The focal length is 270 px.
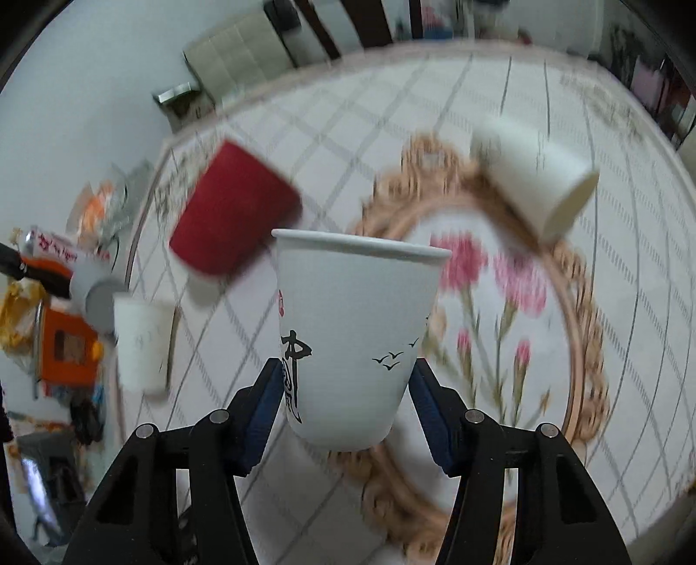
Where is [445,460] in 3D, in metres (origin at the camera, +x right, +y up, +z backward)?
(0.030, -0.050, -0.065)

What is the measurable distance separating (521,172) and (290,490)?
0.285m

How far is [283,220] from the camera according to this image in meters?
0.237

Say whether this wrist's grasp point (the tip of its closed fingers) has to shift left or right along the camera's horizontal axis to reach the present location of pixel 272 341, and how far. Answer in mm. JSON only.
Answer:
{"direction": "left", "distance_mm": 61}

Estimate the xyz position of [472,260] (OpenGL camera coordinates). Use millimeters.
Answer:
(91, 25, -179)

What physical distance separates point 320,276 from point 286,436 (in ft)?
0.531

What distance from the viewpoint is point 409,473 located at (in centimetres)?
15.3

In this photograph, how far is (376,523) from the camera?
5.75 inches

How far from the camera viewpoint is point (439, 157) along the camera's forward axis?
0.683 feet

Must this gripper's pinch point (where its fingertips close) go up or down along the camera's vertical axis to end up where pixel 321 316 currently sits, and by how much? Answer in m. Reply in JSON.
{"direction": "up", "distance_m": 0.030}

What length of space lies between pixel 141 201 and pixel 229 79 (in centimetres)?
83.1

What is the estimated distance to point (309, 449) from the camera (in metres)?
0.177

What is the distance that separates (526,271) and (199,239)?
0.826ft

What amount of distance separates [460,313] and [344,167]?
0.549 feet

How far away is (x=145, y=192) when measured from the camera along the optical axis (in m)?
0.358

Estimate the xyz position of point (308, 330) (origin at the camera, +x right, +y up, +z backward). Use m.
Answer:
(-0.012, -0.012, -0.086)

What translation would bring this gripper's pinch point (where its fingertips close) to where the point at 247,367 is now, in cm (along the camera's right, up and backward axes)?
(-8.4, -2.5, -7.9)

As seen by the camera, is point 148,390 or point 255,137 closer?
point 148,390

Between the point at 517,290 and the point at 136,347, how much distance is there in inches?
12.96

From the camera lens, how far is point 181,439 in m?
0.065

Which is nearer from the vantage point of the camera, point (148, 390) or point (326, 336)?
point (326, 336)

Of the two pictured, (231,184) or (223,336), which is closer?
(231,184)

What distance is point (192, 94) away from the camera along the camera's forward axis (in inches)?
22.45

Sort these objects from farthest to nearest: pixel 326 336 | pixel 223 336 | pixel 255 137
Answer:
pixel 255 137
pixel 223 336
pixel 326 336

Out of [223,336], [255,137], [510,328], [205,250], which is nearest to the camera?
[510,328]

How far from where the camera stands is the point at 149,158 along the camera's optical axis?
58.9 centimetres

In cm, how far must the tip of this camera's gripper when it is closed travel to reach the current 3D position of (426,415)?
5.1
